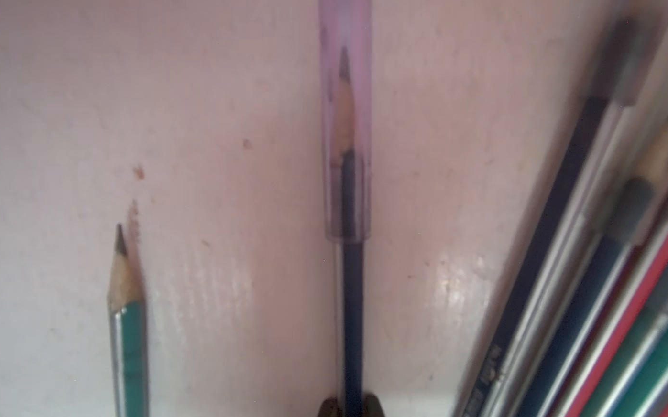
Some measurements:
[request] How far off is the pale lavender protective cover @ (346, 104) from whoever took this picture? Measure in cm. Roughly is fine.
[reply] ~7 cm
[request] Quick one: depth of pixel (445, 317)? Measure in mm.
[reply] ~83 mm
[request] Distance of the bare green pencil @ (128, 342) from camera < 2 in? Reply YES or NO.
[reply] NO
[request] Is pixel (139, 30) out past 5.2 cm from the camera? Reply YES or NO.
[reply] YES
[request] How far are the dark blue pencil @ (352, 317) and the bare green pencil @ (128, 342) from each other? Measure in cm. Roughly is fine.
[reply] ~6 cm
